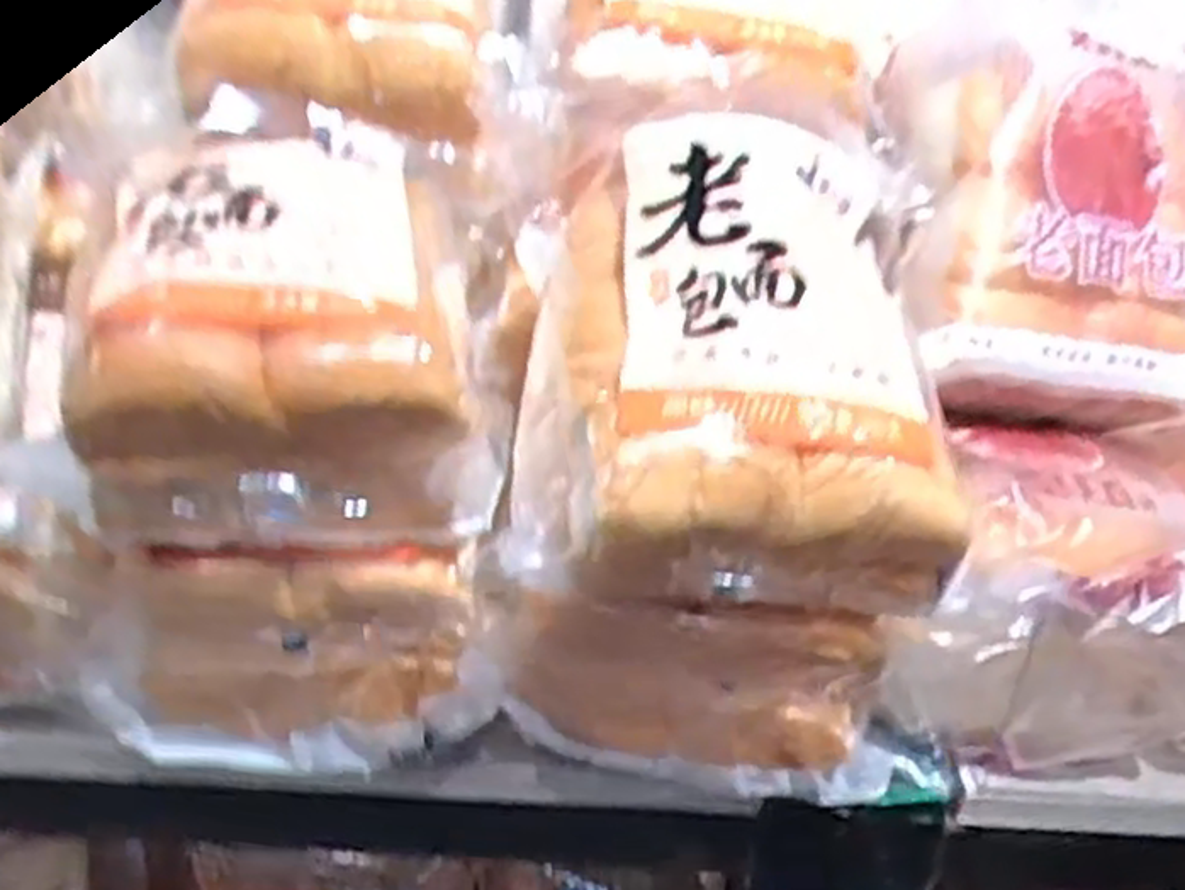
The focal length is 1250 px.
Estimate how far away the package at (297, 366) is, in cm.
49.4
